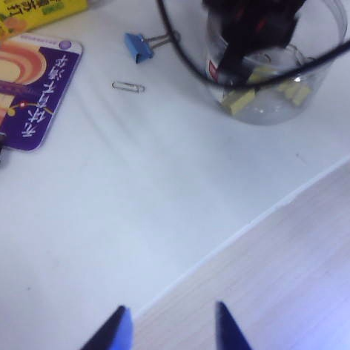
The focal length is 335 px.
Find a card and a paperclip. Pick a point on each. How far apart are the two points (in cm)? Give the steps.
Card: at (28, 97), depth: about 27.2 cm
Paperclip: at (127, 86), depth: about 28.7 cm
Difference across the image: about 7.7 cm
Depth difference = 28.7 - 27.2 = 1.5 cm
Distance = sqrt(difference across the image^2 + depth difference^2) = sqrt(7.7^2 + 1.5^2) = 7.8 cm
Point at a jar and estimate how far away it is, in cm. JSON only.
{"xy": [278, 108], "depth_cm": 28.7}
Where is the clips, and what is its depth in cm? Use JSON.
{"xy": [241, 99], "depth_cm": 26.6}
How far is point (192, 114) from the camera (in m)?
0.280
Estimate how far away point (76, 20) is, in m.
0.311
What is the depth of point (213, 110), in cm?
28.3
